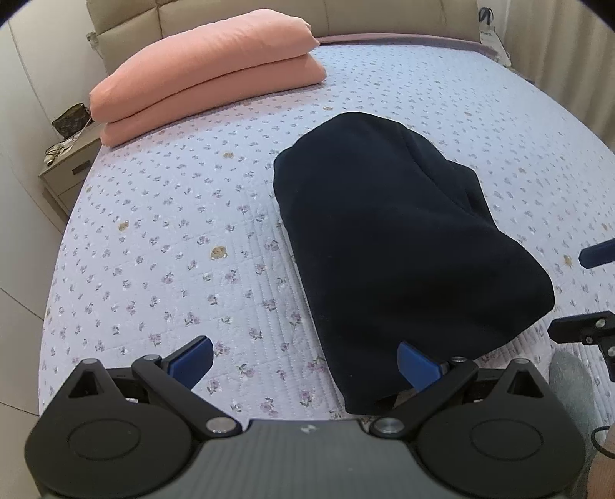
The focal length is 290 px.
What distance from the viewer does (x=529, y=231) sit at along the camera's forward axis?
283 millimetres

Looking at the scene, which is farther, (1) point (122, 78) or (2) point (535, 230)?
(1) point (122, 78)

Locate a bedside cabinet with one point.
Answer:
[65, 161]

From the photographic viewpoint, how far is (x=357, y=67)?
2.051 ft

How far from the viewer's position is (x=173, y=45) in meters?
0.449

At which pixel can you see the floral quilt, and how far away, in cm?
(173, 237), 33.4 cm

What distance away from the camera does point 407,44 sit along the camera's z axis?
83.7 cm

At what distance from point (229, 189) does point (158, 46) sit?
48.2cm

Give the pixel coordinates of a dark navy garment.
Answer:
(399, 237)

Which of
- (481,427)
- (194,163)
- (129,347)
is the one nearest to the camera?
(481,427)

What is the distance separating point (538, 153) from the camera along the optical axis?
0.386 meters

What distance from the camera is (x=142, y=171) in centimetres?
43.7

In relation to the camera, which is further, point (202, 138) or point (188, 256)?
point (202, 138)

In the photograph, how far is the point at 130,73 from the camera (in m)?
0.439

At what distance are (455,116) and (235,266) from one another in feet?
1.632

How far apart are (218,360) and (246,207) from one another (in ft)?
0.627

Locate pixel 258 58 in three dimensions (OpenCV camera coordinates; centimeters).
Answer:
(-10.5, -45.5, 49.2)

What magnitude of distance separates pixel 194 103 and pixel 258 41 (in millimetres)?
198

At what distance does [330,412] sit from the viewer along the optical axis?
0.691ft

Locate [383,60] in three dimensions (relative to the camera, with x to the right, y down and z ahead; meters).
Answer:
(0.230, -0.617, 0.667)
